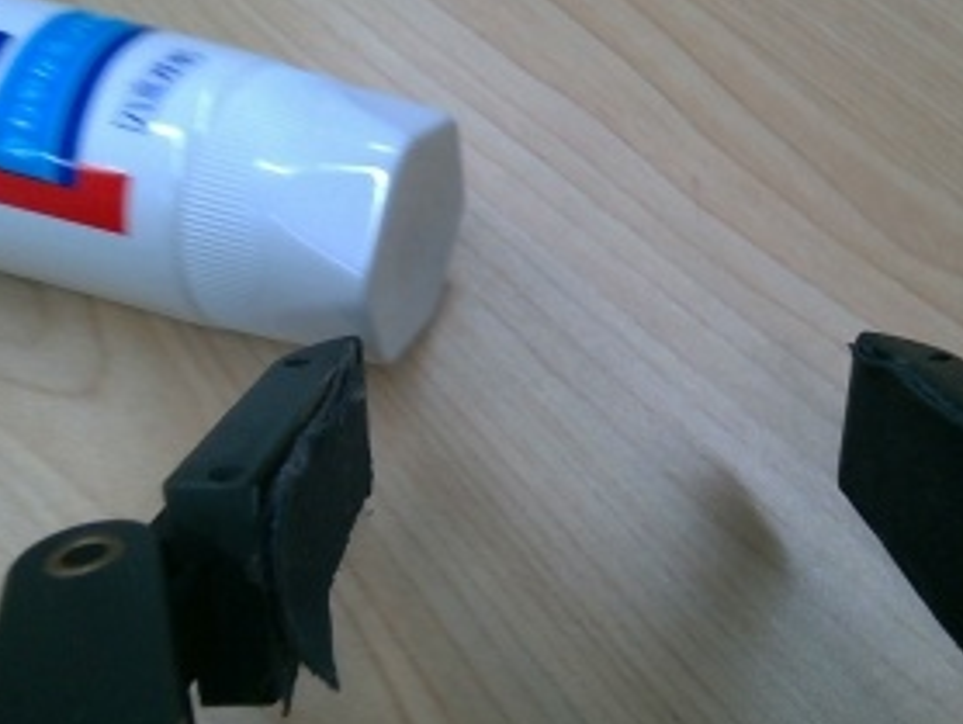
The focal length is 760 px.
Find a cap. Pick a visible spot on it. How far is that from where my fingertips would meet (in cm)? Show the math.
Where the fingertips would meet: at (602, 372), depth ≈ 11.2 cm
Cap: at (316, 226), depth ≈ 9.6 cm
Forward = object depth - fingertip depth = 9.6 - 11.2 = -1.6 cm
Right of the fingertips ≈ -3.8 cm
Down from the fingertips ≈ -1.9 cm
Straight-line distance = sqrt(forward^2 + right^2 + down^2) = sqrt((-1.6)^2 + (-3.8)^2 + (-1.9)^2) = 4.5 cm
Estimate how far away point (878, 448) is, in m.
0.09
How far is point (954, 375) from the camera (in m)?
0.08
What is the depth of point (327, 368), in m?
0.08
